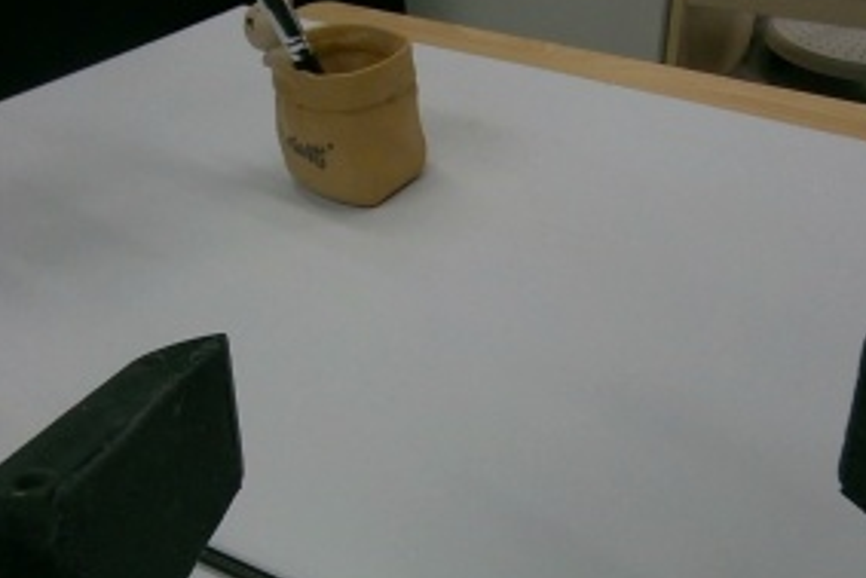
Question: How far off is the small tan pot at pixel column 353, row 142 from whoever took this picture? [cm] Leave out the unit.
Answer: 34.5

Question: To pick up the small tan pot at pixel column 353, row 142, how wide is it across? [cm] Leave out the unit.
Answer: 7.7

